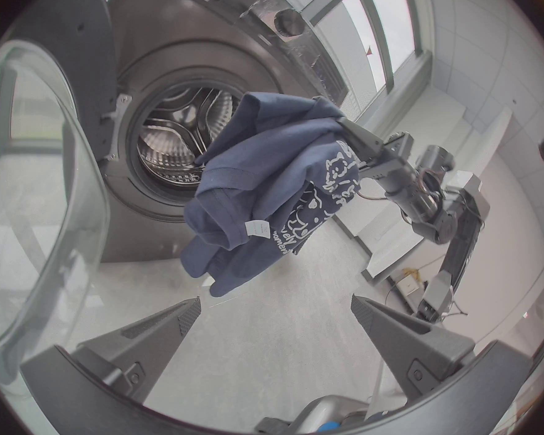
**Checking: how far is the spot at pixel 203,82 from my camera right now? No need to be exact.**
22 centimetres

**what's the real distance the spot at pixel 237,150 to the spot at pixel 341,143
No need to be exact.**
12 centimetres

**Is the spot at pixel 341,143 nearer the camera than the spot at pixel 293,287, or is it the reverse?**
The spot at pixel 341,143

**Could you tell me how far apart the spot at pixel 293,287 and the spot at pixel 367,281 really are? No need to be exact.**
128 centimetres

